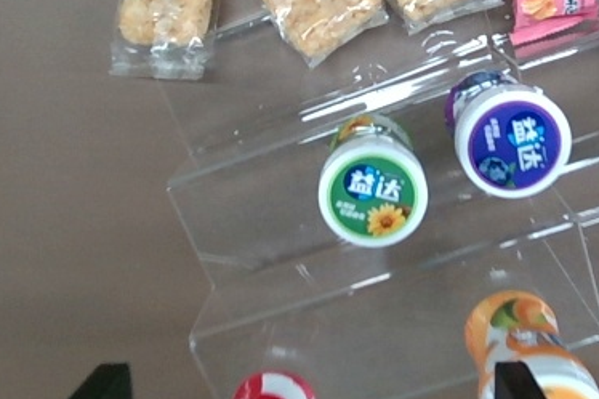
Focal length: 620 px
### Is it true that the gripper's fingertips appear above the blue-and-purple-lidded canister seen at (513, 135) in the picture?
no

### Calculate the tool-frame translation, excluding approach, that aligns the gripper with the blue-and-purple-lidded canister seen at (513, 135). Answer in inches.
right: 3.3 inches; up: 1.8 inches

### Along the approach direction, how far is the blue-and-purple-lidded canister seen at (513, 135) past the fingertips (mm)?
150 millimeters

